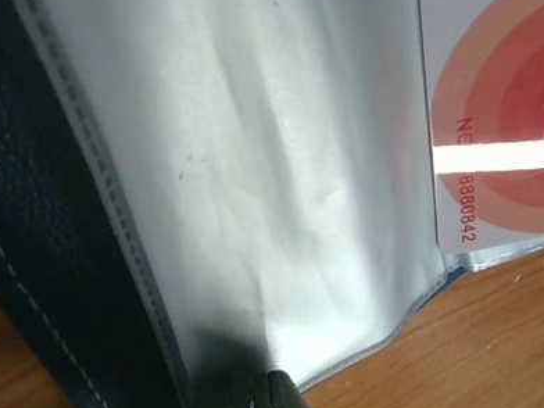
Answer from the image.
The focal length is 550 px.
Check whether the distance from the camera to the point at (x=430, y=364) is below 4 in. Return JSON.
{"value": false}
Is it the point at (x=0, y=219) or the point at (x=501, y=247) that's closer to the camera? Return JSON.
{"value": "point at (x=0, y=219)"}
depth from camera for the point at (x=518, y=38)
Give it in inches. Return JSON.
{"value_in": 3.6}
Quick check: how far is the point at (x=501, y=247) from the point at (x=430, y=364)? Give it in inches. Return JSON.
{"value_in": 1.4}
Give me the depth of the point at (x=422, y=240). Give it in inches. Return JSON.
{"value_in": 4.2}
From this vantage point, how far off is the point at (x=408, y=393)? Give it in inches. Return JSON.
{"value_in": 5.4}
